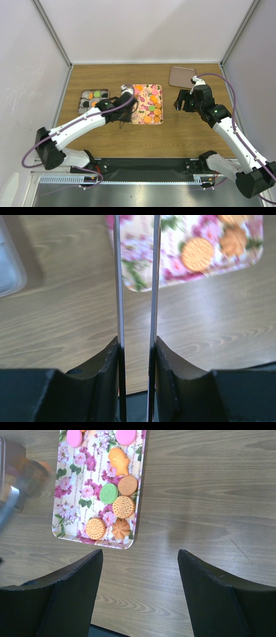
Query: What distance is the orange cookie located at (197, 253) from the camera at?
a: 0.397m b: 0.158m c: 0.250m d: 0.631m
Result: c
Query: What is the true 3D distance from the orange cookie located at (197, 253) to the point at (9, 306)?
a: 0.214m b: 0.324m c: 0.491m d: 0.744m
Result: b
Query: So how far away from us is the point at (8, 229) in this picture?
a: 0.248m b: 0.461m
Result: a
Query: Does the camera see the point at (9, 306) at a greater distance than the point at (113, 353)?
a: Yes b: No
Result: a
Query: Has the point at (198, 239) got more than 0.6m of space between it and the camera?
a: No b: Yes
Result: a
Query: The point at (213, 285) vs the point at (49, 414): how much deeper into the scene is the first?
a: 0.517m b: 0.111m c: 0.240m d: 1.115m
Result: c
